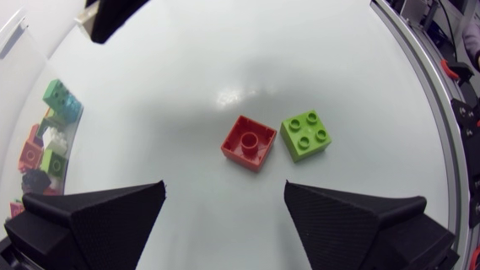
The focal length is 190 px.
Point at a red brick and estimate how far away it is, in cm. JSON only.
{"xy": [249, 142], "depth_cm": 14.9}
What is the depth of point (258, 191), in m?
0.146
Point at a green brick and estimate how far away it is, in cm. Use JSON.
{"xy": [305, 135], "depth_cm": 13.6}
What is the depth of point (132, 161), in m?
0.175
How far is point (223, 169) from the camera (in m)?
0.158
